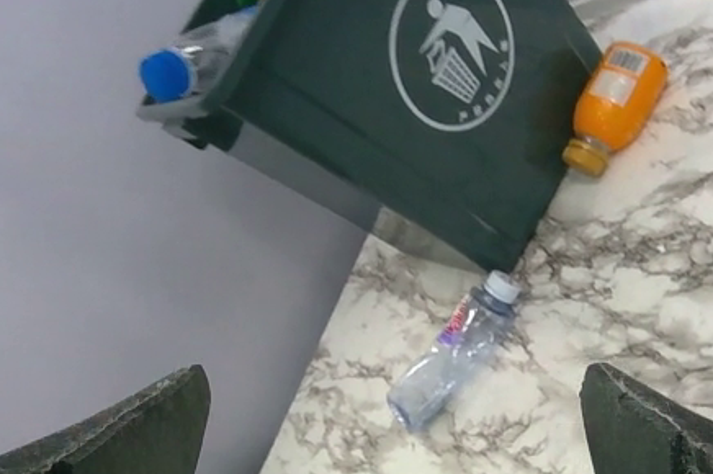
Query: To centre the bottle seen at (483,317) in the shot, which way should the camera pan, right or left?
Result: Right.
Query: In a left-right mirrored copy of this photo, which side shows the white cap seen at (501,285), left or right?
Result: Left.
